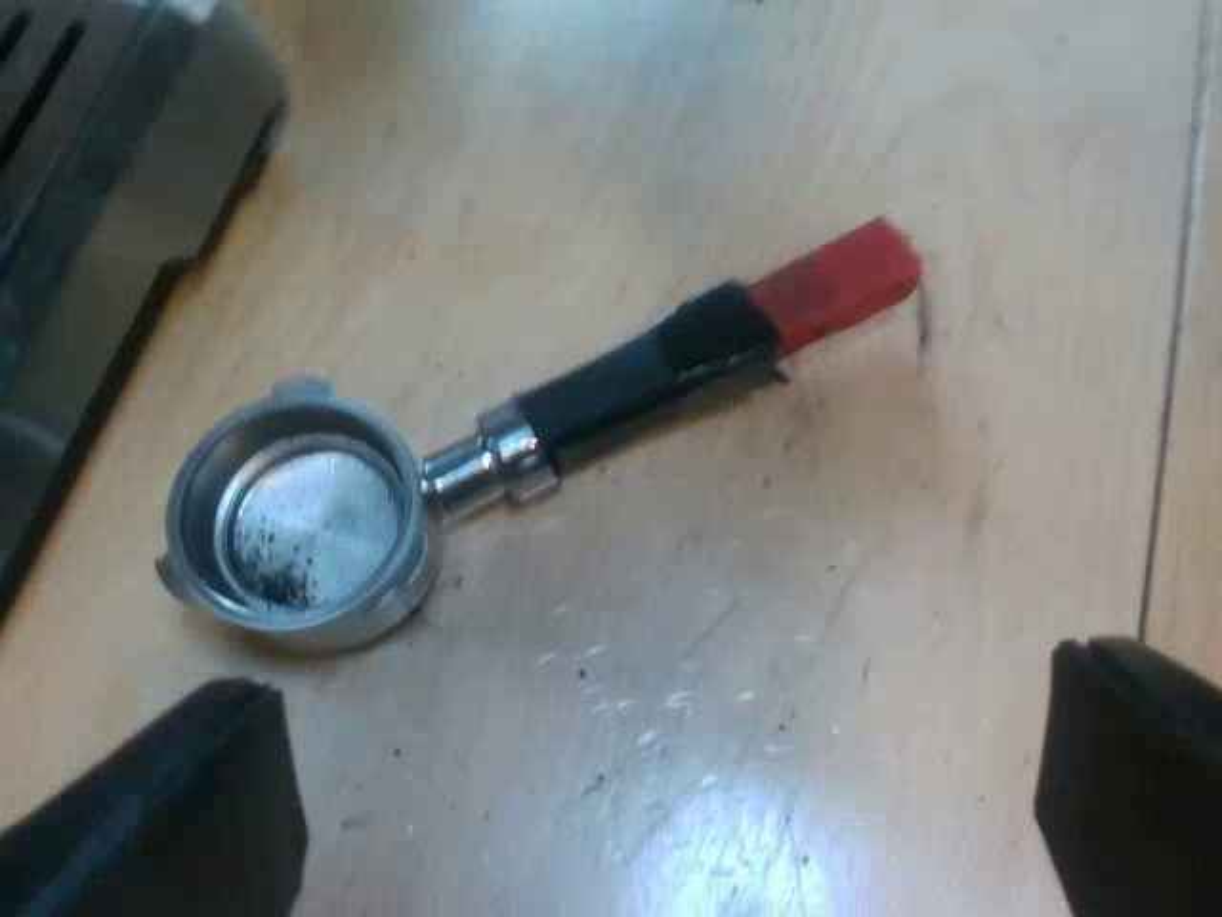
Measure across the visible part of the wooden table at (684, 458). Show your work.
Actual size ≈ 29.2 cm
Endpoints: (92, 458), (1154, 458)
Size in the image = 1154 - 92 = 1062 px
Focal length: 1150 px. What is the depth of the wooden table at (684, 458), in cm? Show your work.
Distance from the camera = focal length * actual size / size in the image = 1150 * 29.2 / 1062 = 31.6 cm
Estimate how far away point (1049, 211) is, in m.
0.357
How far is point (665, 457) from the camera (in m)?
0.321
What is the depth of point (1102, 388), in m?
0.331
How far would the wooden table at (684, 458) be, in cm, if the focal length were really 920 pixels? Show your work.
Distance from the camera = focal length * actual size / size in the image = 920 * 29.2 / 1062 = 25.3 cm
